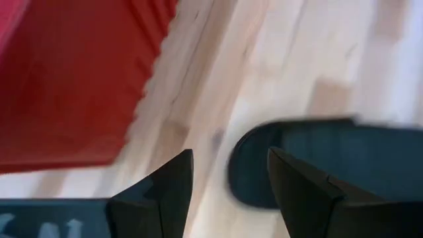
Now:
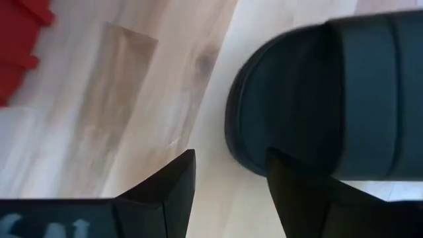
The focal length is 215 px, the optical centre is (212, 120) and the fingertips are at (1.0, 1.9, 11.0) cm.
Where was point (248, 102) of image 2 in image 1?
[238, 166]
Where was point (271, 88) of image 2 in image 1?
[251, 159]
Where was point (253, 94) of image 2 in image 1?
[241, 162]
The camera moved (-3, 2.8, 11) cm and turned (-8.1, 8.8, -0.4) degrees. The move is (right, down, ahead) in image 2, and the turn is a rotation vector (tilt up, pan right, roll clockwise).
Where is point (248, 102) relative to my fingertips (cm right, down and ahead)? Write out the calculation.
Same point in image 1: (238, 166)
Lens distortion: small
With the camera's turn undone = (238, 166) rotated by (8.1, -8.8, 0.4) degrees = (204, 135)
Parallax in x = 204 − 248 = -44 px
Pixels from centre = 204 − 212 = -8 px
Depth = (focal length × move right − pixels from centre × move ahead) / parallax = (215 × (-3) − (-8) × 11) / (-44) = (-645 − (-88)) / (-44) = -557 / (-44) = 12.7 cm
Right of the camera = (x − centre x) × depth / focal length = (248 − 212) × 12.7 / 215 = 2.1 cm
Down from the camera = (y − centre y) × depth / focal length = (102 − 120) × 12.7 / 215 = -1.1 cm
From the fingertips = (right, down, depth) − fingertips = (2.1, -1.1, 12.7) − (1.0, 1.9, 11.0) = (1.1, -3.0, 1.7) cm
Between the fingers? no
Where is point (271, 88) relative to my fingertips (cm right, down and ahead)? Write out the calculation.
Same point in image 1: (251, 159)
Lens distortion: small
With the camera's turn undone = (251, 159) rotated by (8.1, -8.8, 0.4) degrees = (217, 128)
Parallax in x = 217 − 271 = -54 px
Pixels from centre = 217 − 212 = 5 px
Depth = (focal length × move right − pixels from centre × move ahead) / parallax = (215 × (-3) − 5 × 11) / (-54) = (-645 − 55) / (-54) = -700 / (-54) = 13.0 cm
Right of the camera = (x − centre x) × depth / focal length = (271 − 212) × 13.0 / 215 = 3.6 cm
Down from the camera = (y − centre y) × depth / focal length = (88 − 120) × 13.0 / 215 = -1.9 cm
From the fingertips = (right, down, depth) − fingertips = (3.6, -1.9, 13.0) − (1.0, 1.9, 11.0) = (2.6, -3.8, 2.0) cm
Between the fingers? no
